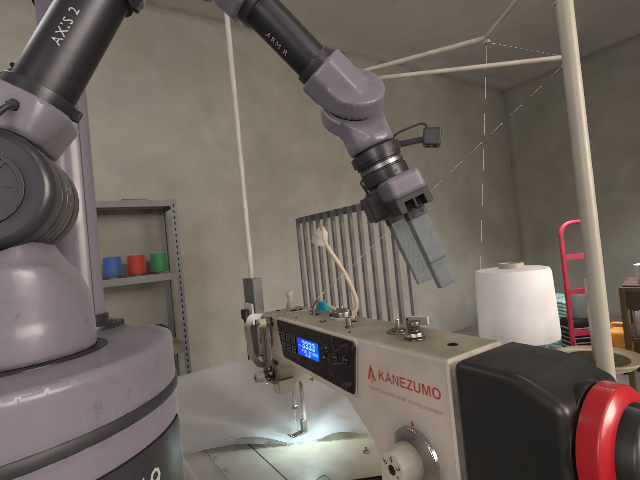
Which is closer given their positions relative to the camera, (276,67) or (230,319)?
(230,319)

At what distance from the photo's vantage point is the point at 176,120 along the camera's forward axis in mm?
2932

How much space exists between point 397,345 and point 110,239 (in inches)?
105.40

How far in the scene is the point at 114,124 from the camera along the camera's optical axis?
2699 millimetres

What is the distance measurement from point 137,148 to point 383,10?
7.404 feet

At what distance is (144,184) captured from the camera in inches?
109.35

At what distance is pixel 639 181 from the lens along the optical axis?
13.721 ft

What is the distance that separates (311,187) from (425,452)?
10.659ft

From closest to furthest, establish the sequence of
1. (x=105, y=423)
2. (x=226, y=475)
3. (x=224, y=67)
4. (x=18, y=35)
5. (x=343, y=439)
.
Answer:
(x=105, y=423), (x=226, y=475), (x=343, y=439), (x=18, y=35), (x=224, y=67)

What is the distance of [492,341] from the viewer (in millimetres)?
400

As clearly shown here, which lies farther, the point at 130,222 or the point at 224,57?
the point at 224,57

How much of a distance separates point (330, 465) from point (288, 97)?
331.6cm

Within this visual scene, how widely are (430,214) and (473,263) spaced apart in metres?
0.918

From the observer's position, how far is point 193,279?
291.7 cm

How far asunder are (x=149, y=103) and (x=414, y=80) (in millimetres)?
2899

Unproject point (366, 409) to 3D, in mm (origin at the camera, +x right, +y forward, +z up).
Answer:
(54, 459, -199)

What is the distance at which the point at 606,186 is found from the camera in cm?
443.6

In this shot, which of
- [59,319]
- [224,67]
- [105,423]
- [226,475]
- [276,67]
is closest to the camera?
[105,423]

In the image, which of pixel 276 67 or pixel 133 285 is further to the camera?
pixel 276 67

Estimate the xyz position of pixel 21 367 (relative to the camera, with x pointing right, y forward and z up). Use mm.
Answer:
(-258, 338, -110)

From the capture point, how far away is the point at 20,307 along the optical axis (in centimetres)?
34.0

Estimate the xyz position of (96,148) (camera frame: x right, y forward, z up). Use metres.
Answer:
(-1.500, 2.629, 0.614)

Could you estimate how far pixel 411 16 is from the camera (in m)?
3.370
